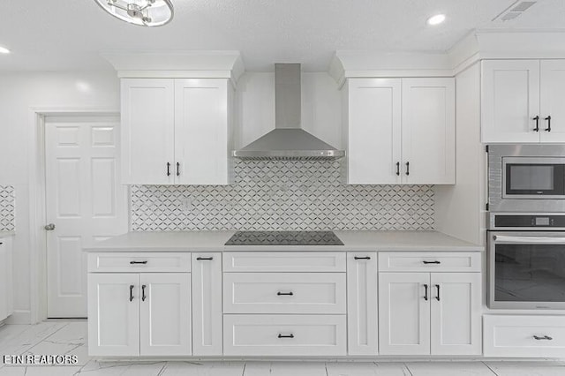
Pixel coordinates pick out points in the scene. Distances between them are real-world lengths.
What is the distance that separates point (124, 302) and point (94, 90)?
6.51 feet

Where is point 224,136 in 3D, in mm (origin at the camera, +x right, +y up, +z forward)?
(-477, 426, 2623)

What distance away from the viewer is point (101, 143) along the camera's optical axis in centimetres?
308

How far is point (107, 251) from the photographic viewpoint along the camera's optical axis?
89.9 inches

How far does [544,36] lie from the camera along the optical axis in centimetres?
221

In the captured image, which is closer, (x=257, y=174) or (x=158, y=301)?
(x=158, y=301)

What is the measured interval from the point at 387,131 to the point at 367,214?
31.4 inches

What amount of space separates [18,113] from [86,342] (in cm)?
221

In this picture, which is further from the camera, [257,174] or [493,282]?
[257,174]

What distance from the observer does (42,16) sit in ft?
6.60

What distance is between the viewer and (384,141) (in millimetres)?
2631

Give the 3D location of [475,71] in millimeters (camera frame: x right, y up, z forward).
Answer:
(1417, 860, 2336)

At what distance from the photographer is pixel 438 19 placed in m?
2.07

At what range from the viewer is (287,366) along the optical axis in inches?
91.5

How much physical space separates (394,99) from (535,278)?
165cm

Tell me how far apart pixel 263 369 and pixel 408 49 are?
105 inches

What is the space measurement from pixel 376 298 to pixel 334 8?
1.96 m

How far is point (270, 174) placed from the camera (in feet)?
9.81

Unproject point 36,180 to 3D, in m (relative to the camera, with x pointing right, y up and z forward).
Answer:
(-2.33, 0.07, 3.02)

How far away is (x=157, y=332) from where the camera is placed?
2.29 metres
